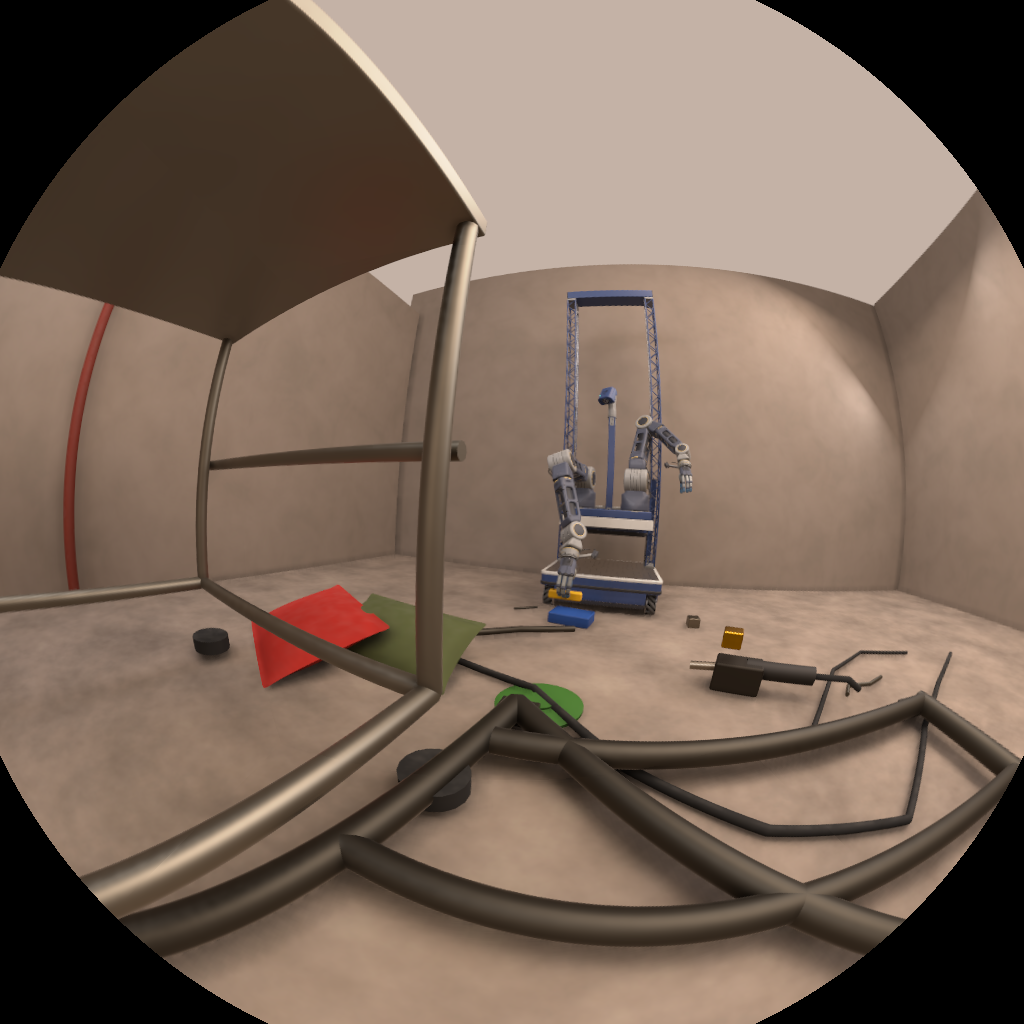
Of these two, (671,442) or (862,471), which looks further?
(862,471)

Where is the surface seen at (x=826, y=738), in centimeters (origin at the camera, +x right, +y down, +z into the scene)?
(62.5, 45.0, 35.9)

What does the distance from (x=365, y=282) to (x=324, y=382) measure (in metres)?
0.954

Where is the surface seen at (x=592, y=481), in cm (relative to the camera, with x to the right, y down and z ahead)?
(39.4, -14.9, 163.6)

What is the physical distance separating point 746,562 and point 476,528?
2.055m

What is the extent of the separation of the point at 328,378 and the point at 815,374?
3648 mm

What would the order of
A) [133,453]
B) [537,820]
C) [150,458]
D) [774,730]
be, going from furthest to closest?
1. [150,458]
2. [133,453]
3. [774,730]
4. [537,820]

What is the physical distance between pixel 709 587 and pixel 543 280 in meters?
2.801

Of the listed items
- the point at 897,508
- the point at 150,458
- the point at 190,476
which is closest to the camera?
the point at 150,458

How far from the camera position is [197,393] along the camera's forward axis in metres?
1.116

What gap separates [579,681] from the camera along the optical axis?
2.873 ft

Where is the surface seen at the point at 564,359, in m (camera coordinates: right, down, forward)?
(0.405, -1.175, 2.436)

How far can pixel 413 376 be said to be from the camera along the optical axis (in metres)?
2.873

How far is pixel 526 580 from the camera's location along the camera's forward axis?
223.4 cm

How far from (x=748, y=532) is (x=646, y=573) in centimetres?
104.3

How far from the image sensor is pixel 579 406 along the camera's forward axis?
2.403m

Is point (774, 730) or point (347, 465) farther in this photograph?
point (347, 465)

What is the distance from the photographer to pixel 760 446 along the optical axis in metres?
1.971

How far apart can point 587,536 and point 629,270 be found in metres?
2.245

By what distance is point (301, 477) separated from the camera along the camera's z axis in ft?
6.170

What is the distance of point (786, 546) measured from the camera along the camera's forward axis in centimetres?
190.2

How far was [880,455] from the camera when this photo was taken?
61.82 inches
